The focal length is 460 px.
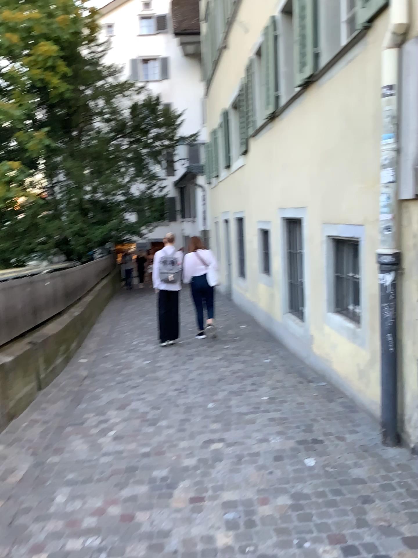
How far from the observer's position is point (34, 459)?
3.45 meters

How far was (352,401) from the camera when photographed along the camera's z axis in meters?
4.16

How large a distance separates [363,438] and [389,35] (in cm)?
277

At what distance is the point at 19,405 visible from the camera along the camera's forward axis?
443 centimetres

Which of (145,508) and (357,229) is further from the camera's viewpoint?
(357,229)

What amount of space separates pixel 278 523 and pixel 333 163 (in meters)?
3.11

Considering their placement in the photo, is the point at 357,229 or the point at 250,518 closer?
the point at 250,518

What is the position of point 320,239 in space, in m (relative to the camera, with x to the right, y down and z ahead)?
(1.15, -0.34, 4.78)

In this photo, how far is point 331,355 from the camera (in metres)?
4.71

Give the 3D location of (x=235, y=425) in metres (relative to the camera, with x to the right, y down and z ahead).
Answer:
(0.22, 1.26, 3.85)

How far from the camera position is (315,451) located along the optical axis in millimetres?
3252

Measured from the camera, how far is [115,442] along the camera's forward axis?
12.1 feet

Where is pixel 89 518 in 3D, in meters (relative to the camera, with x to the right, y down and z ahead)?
(-0.68, 1.41, 2.66)

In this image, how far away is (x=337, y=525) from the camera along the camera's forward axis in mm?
2412

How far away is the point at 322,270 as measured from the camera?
190 inches

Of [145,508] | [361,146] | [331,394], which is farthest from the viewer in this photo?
[331,394]

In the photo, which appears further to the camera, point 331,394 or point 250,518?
point 331,394

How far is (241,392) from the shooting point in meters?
4.67

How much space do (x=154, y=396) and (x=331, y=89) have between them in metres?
3.45

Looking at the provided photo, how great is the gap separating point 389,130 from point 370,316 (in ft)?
4.66

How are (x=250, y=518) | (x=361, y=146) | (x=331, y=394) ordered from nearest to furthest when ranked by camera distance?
(x=250, y=518) < (x=361, y=146) < (x=331, y=394)

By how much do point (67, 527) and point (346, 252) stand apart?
10.4 ft

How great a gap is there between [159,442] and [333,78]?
3.51 m
